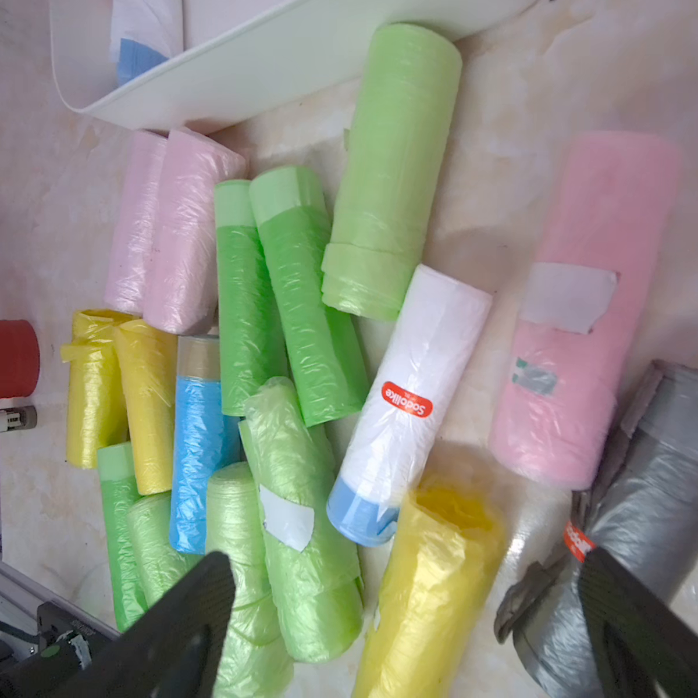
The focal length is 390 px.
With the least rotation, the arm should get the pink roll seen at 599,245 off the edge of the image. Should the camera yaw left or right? Left
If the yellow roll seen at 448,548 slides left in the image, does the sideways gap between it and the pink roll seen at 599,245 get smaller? No
